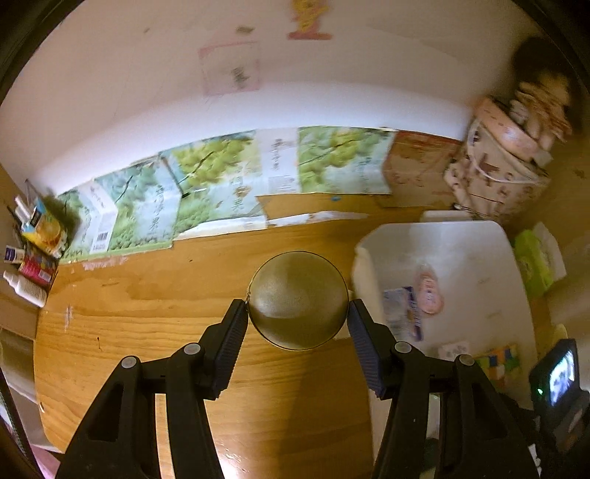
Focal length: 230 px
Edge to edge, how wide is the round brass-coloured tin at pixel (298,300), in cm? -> 5.1
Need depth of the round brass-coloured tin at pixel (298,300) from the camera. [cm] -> 10.5
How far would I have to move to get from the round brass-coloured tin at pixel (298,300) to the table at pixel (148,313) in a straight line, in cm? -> 27.7
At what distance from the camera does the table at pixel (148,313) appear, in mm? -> 266
